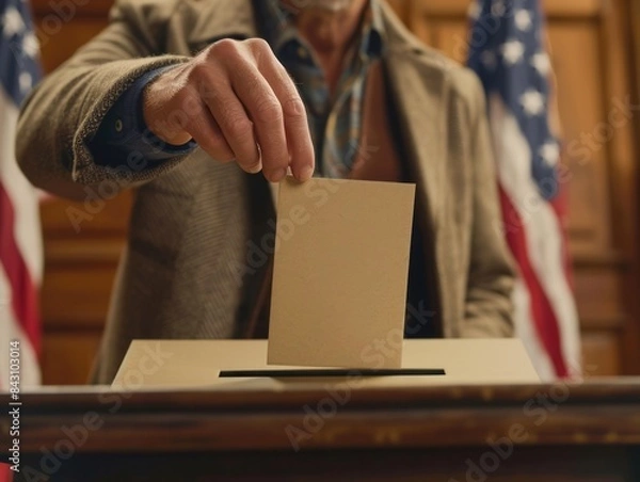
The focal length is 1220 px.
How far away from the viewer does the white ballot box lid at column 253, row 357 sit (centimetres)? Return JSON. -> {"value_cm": 97.9}
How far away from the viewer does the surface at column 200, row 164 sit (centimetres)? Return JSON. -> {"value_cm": 133.3}
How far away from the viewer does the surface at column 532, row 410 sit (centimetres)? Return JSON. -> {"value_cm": 75.0}
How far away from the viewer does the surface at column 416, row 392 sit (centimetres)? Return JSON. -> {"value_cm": 74.9}
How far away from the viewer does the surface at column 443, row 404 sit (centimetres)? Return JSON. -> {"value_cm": 75.0}
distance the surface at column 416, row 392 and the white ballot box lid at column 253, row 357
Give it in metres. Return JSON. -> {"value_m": 0.256}
